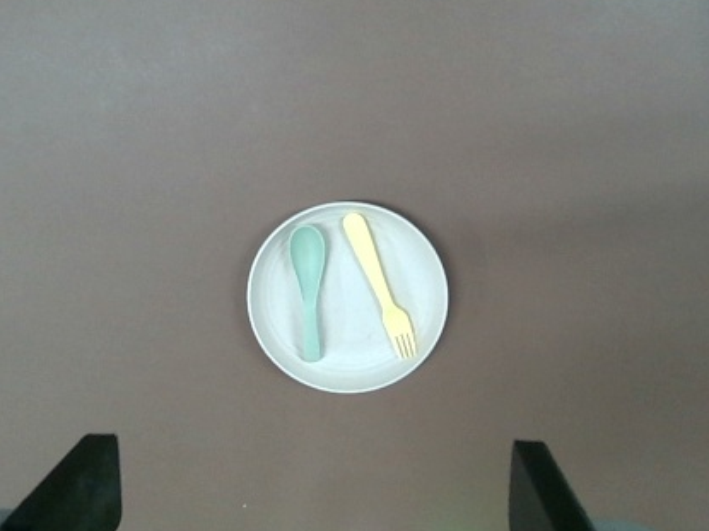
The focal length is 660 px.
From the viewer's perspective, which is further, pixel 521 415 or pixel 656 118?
pixel 521 415

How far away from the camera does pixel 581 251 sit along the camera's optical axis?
2.187 feet

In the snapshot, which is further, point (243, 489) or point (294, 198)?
point (243, 489)

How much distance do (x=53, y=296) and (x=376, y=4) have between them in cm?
43.5

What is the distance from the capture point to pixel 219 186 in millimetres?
650

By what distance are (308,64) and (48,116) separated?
25.6 cm

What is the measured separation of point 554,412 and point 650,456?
12.0cm

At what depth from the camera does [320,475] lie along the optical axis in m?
0.733

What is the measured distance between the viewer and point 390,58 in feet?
2.025

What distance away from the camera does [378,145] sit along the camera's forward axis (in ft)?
2.096

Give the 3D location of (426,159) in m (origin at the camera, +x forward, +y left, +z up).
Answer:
(0.642, -0.070, 0.104)

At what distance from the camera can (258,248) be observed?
66.7 cm

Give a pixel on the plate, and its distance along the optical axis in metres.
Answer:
[363, 357], 0.694 metres

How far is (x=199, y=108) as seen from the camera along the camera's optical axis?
0.629 m

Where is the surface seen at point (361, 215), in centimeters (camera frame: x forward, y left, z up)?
(65.1, -0.7, 4.9)

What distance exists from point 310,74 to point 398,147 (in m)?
0.110

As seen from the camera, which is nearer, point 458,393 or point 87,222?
point 87,222

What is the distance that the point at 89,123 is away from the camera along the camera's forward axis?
63.3cm
